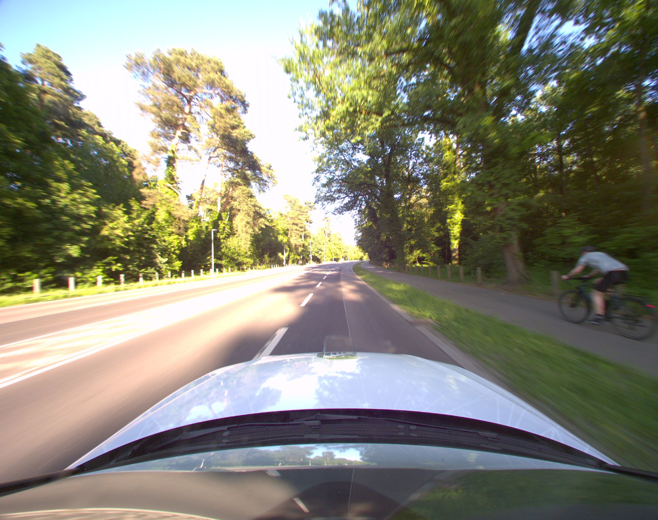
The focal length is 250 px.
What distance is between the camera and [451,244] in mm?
23748

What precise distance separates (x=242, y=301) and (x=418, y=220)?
26364 mm

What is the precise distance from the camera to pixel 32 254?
1313 centimetres

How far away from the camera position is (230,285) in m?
16.1

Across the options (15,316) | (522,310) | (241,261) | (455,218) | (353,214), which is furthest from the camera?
(241,261)

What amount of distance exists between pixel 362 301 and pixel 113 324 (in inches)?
278

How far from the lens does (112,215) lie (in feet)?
58.3

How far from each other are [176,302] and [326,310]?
19.8 feet

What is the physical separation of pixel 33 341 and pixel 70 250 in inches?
543

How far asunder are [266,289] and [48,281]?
12.6 m

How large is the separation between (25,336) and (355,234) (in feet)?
239

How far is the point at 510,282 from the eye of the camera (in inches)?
399

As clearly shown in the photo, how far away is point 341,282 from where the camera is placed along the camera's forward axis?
54.3 ft

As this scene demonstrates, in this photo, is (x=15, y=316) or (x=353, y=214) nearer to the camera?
(x=15, y=316)

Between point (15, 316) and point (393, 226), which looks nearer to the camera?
point (15, 316)

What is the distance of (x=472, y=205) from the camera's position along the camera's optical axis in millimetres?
10230

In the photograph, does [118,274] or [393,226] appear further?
[393,226]

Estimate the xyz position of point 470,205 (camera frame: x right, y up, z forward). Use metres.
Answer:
(5.66, 2.17, 10.17)

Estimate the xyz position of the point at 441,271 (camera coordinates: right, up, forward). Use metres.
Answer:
(8.74, -1.05, 19.96)

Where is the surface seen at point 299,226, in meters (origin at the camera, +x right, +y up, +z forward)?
(-8.76, 8.12, 63.60)

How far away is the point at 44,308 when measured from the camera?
8591mm

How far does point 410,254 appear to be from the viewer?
112 feet

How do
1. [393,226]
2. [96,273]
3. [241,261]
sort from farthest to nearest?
[241,261], [393,226], [96,273]
